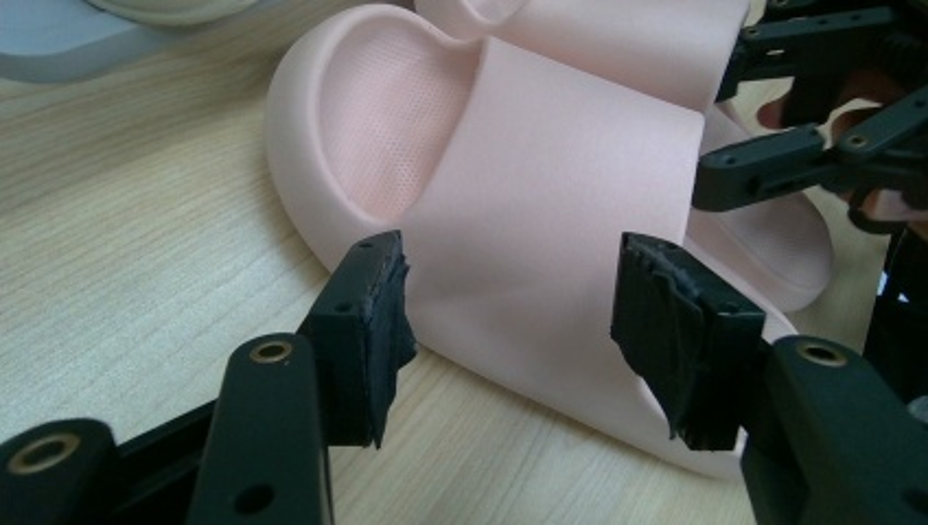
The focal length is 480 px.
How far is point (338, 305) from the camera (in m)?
0.076
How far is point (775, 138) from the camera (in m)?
0.155
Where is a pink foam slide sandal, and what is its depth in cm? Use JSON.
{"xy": [559, 152], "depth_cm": 15.1}
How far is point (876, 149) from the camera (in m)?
0.144
